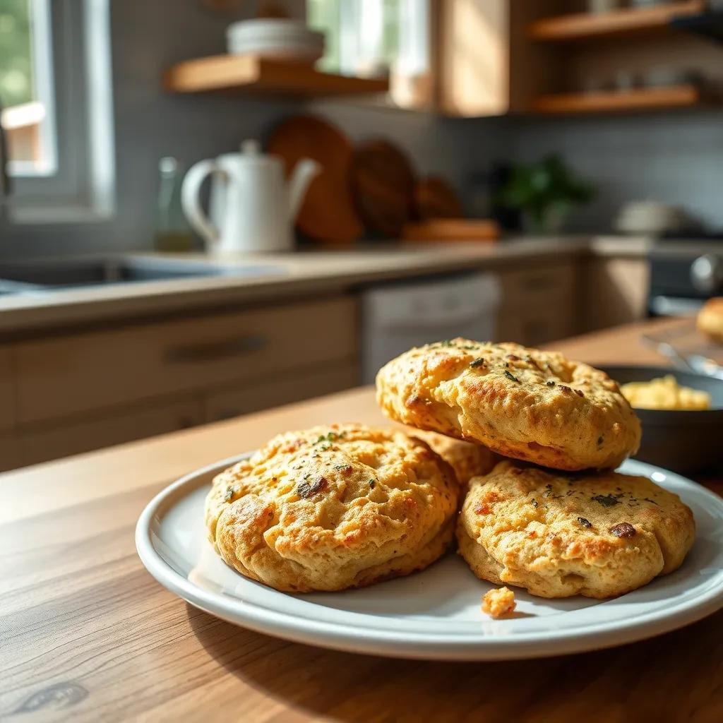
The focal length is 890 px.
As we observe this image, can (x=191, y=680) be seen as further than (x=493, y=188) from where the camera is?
No

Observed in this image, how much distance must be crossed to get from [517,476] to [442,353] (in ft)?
0.31

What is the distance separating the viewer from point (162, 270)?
8.19 feet

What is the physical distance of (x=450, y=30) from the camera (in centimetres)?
370

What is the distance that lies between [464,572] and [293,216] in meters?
2.32

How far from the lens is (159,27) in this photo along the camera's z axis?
2.71m

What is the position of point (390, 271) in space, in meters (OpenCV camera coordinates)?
(0.08, -0.24, 2.40)

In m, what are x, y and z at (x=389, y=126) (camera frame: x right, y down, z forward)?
(0.11, -0.96, 3.59)

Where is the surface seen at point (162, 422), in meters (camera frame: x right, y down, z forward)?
(-0.43, 0.13, 1.92)

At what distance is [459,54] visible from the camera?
3650 millimetres

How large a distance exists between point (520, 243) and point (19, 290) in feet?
6.24

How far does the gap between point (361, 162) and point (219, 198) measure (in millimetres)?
836

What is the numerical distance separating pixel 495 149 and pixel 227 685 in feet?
12.9

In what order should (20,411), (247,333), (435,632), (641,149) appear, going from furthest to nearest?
(641,149)
(247,333)
(20,411)
(435,632)

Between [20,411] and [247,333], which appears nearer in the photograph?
[20,411]

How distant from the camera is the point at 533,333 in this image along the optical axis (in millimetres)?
3160

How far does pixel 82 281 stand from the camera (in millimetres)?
2506

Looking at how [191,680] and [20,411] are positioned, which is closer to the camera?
[191,680]

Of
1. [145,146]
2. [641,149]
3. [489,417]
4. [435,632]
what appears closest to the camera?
[435,632]

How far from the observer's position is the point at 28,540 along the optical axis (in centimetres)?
65

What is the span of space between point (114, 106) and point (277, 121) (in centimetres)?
67

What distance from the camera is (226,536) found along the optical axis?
1.70ft

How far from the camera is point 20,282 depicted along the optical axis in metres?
2.36
